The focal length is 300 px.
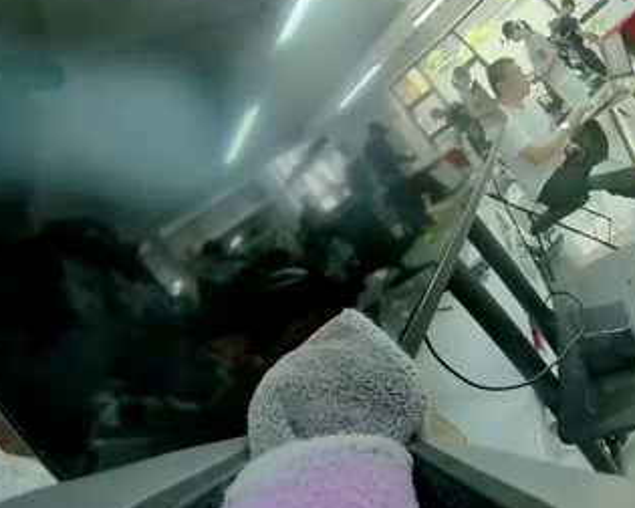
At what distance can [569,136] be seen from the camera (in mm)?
1357

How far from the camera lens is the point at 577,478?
50 mm

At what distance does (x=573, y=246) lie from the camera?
1.675 meters

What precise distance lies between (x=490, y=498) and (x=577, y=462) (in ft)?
3.311

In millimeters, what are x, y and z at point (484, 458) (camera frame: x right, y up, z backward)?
(48, -58, -69)

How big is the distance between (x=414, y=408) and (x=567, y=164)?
1980mm

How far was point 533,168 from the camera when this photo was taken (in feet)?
4.875

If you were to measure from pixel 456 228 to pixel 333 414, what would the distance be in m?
0.256

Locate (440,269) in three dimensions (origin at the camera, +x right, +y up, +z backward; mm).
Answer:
(104, -12, -247)

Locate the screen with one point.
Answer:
[79, 178]

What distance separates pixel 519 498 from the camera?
5.1 centimetres

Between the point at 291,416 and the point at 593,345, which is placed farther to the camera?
the point at 593,345

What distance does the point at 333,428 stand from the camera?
0.086m

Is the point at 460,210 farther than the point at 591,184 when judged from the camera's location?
No

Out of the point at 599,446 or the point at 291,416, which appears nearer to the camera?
the point at 291,416

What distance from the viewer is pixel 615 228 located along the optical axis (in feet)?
4.766

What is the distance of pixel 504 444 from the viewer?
49.3cm

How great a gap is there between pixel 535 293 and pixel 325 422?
73.2 centimetres
